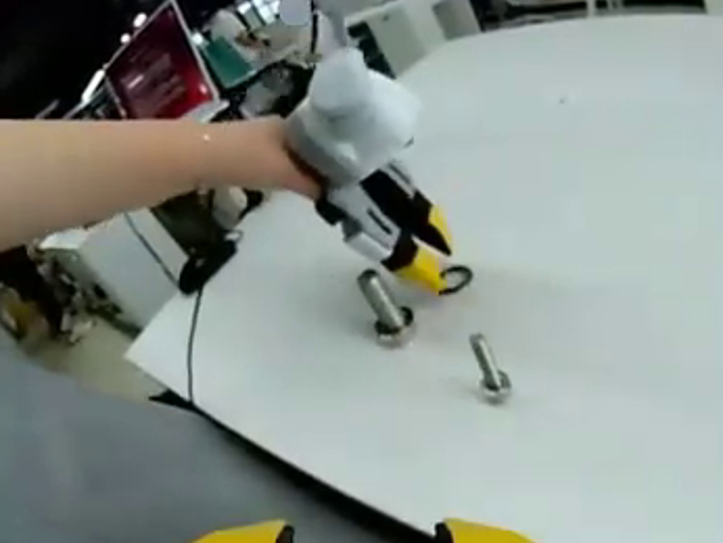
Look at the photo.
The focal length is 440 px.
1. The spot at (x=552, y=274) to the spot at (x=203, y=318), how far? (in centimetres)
43.7
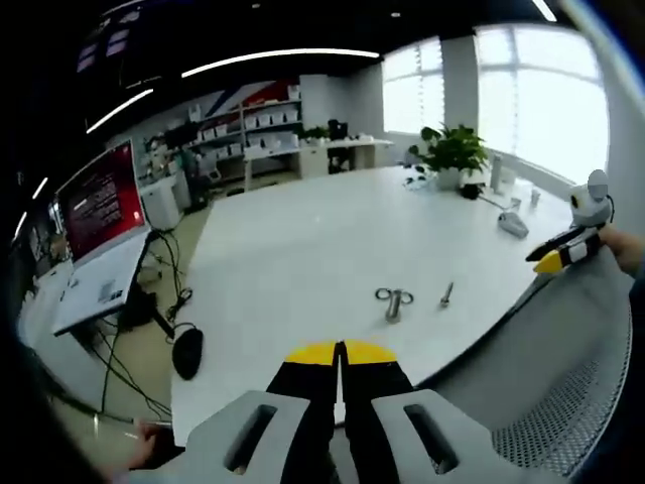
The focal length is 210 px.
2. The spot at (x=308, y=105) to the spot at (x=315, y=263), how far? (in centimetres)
582.8
